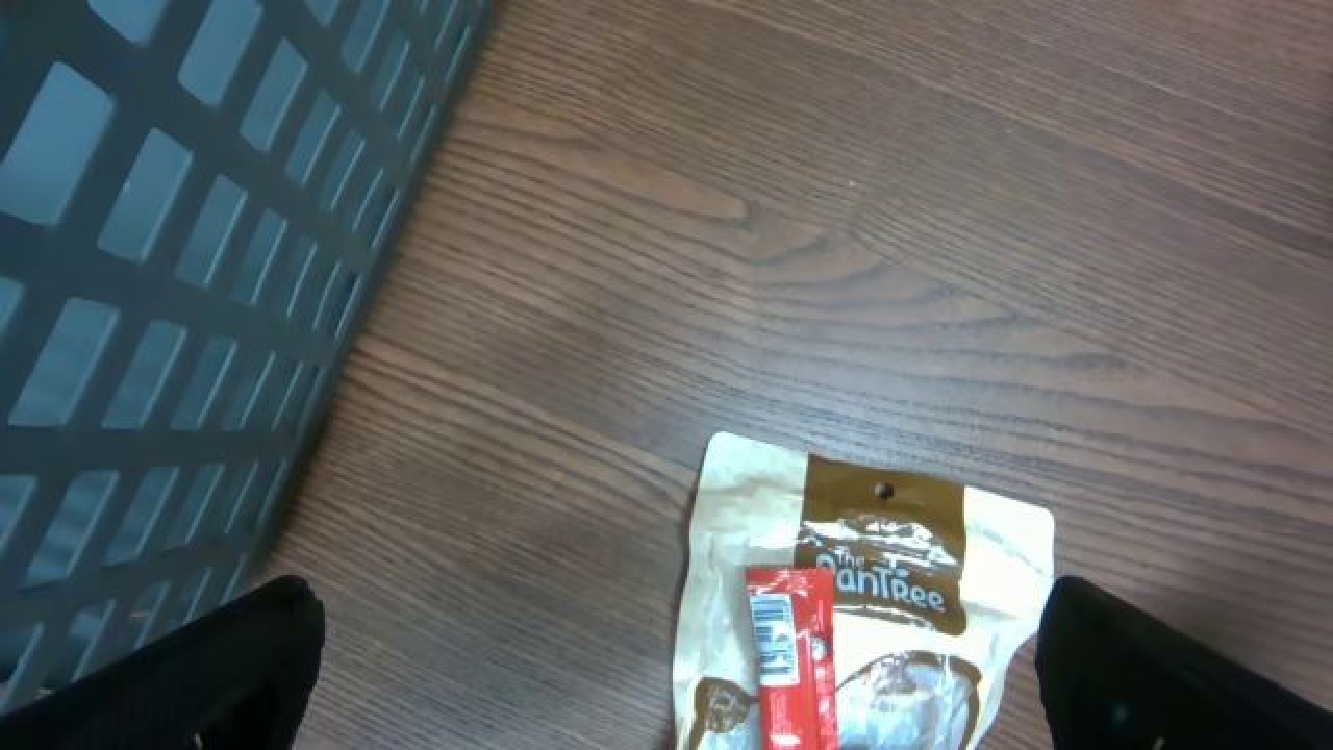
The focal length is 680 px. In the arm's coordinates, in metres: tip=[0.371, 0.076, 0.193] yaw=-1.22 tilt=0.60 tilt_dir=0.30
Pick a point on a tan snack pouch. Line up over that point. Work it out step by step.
Tan snack pouch: pixel (932, 548)
Where the gripper would land: (646, 522)
Error right in the picture ≈ 0.118 m
Error up in the picture ≈ -0.009 m
Picture right, in the arm's axes = (cos(yaw), sin(yaw)) = (cos(-1.22), sin(-1.22)) = (0.344, -0.939)
Picture up, in the arm's axes = (-sin(yaw), cos(yaw)) = (0.939, 0.344)
Move = error right × picture right + error up × picture up = 0.118 × (0.344, -0.939) + (-0.009) × (0.939, 0.344) = (0.032, -0.114) m
Target = tip + move = (0.371, 0.076) + (0.032, -0.114) = (0.403, -0.038) m
Distance to move = √(0.032² + (-0.114)²) = 0.118 m
Lined up already (within 0.02 m)? 0.118 ≥ 0.02, so no
